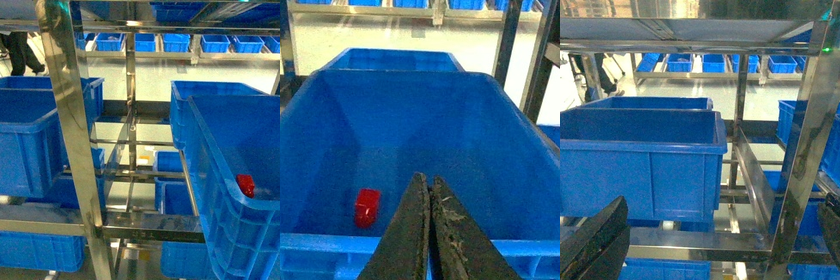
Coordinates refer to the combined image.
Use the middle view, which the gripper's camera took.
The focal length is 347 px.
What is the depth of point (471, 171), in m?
0.62
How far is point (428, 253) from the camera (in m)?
0.09
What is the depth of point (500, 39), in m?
1.01
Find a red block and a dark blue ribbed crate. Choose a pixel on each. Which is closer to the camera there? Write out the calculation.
Red block: at (366, 207), depth ~ 47.5 cm
Dark blue ribbed crate: at (283, 239), depth ~ 25.0 cm
Comparison: 25.0 < 47.5
Closer: dark blue ribbed crate
